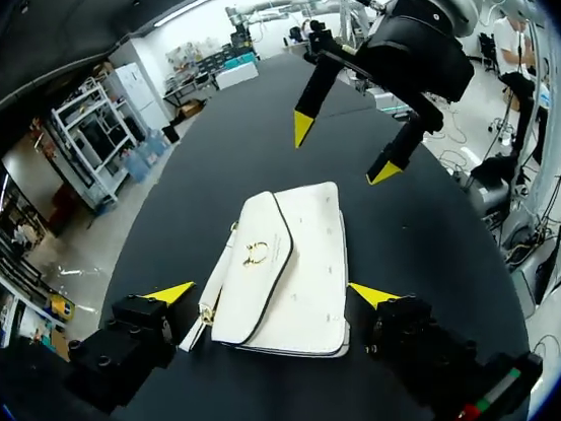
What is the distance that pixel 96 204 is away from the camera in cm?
251.1

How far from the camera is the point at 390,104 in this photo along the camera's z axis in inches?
66.61

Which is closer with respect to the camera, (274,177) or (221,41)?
(274,177)

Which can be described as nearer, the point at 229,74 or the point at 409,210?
the point at 409,210

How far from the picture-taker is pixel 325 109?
0.576m

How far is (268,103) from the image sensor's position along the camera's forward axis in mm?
760

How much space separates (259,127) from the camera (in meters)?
0.616

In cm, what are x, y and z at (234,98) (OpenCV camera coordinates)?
(-23.5, -59.2, 101.1)

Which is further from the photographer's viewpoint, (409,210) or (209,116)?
(209,116)

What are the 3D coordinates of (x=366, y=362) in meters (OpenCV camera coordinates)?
(0.090, 0.155, 0.166)

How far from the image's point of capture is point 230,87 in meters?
1.334

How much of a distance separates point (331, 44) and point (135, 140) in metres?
4.206

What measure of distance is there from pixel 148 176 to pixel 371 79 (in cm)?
346.3

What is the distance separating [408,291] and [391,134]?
33.8cm

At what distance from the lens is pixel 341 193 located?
0.334 m

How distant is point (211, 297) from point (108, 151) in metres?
3.948

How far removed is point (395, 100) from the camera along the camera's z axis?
165.3 centimetres

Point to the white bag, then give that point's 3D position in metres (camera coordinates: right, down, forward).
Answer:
(287, 271), at (0.007, 0.060, 0.208)
